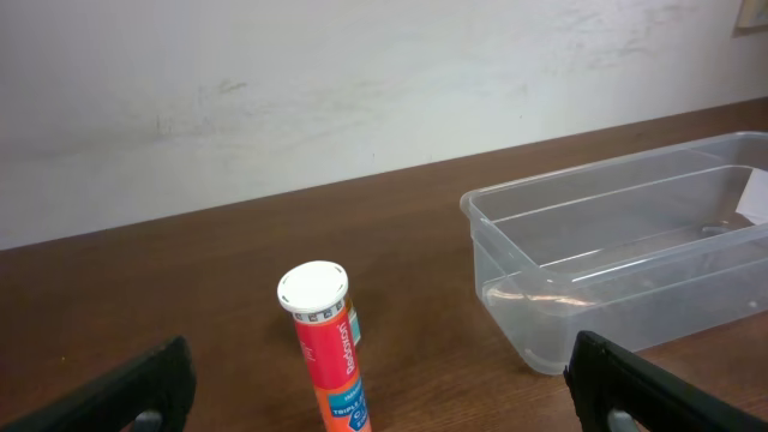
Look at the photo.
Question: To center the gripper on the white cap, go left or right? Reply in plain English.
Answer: Pretty sure it's left.

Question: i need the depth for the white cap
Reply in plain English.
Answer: I'd say 18.3 cm.

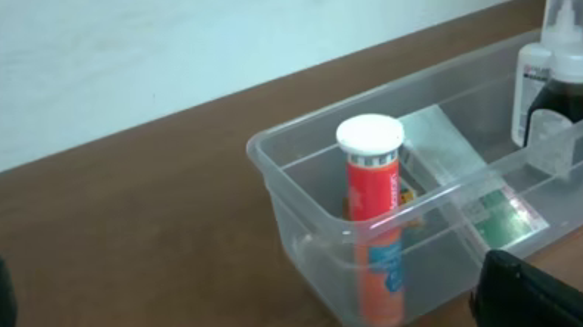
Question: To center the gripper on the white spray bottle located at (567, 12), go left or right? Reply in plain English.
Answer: Pretty sure it's right.

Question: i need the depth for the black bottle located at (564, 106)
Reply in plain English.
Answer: I'd say 35.8 cm.

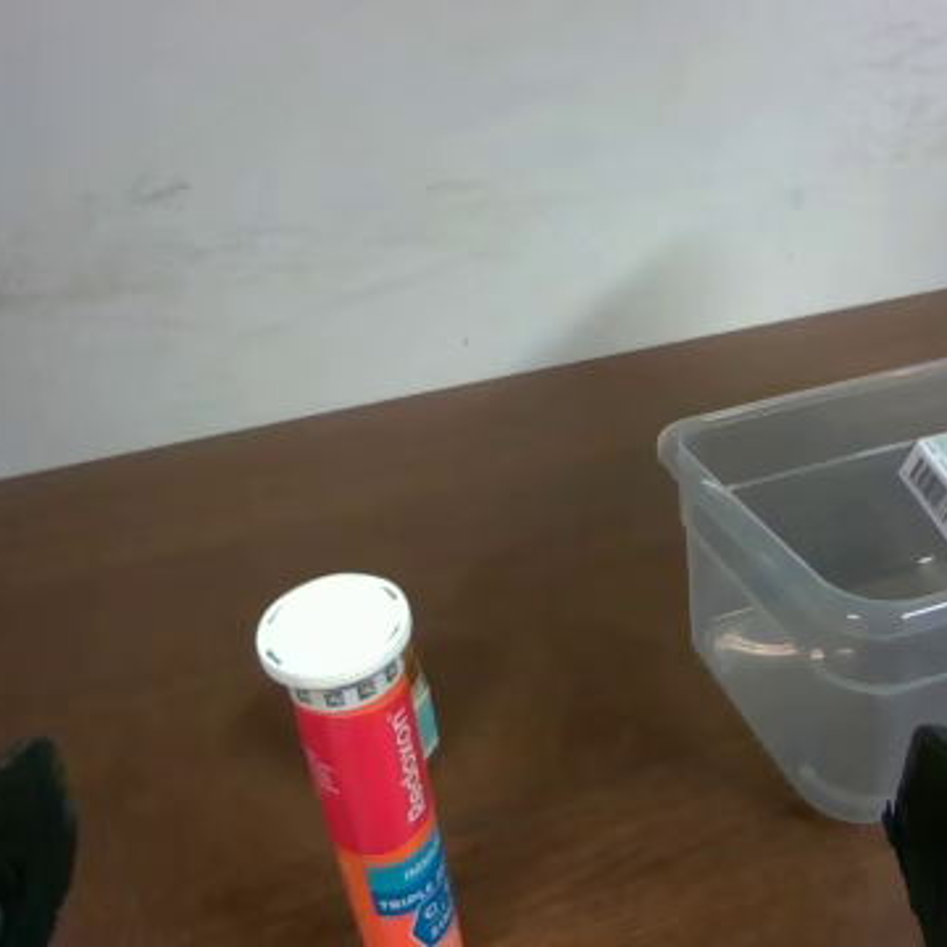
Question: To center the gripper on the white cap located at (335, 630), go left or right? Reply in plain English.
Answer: Pretty sure it's left.

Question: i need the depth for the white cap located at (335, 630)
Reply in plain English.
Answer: I'd say 18.5 cm.

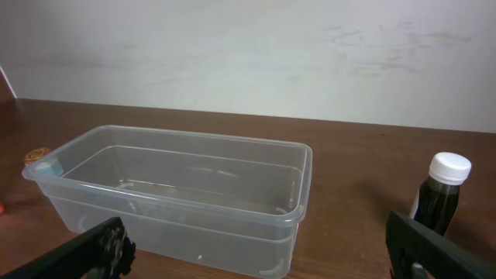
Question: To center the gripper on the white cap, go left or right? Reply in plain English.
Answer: Pretty sure it's right.

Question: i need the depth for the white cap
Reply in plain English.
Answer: I'd say 24.2 cm.

